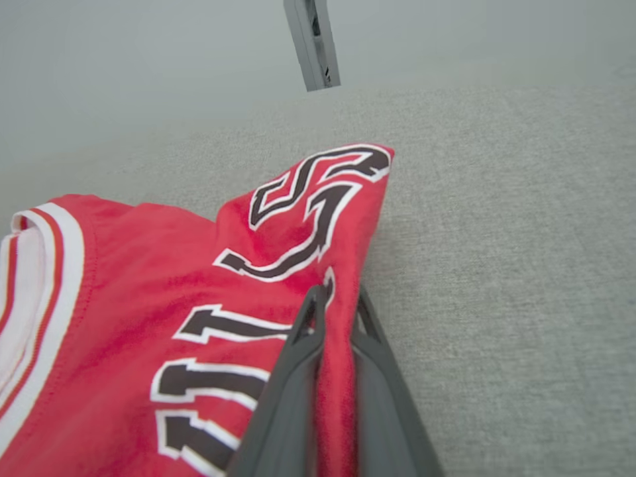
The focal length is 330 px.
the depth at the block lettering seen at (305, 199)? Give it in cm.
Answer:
Close to 11.4 centimetres.
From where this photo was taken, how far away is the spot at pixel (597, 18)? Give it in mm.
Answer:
It's about 516 millimetres away.
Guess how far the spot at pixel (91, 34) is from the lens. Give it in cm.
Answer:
Around 59.0 centimetres.
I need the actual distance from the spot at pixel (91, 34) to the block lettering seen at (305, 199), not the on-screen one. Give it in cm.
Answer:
Straight line: 70.1 centimetres.
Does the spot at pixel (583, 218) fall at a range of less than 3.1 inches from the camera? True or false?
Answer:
False.
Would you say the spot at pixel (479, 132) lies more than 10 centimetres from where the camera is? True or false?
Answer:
True.
